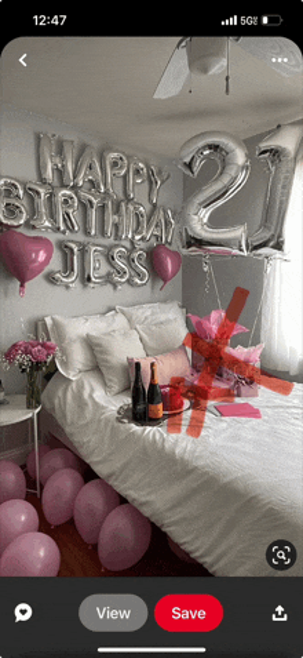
(1) is the champagne bottle located at <154, 395> nearer to camera compared to the pink cushion located at <163, 366>
Return a boolean.
Solution: True
(2) Can you estimate how far the champagne bottle located at <154, 395> is from the white pillow located at <79, 341>? Roughly is fine. Tell me briefly.
Solution: Best guess: 0.7 meters.
(3) How far into the scene is the pink balloon on floor located at <123, 538>, counting from the camera? Roughly is fine. Answer in a sentence.
Solution: I'd say 1.6 meters.
(4) Estimate the camera's range to the white pillow located at <79, 341>. Roughly is fine. Tell me briefly.
Solution: Depth: 2.4 meters.
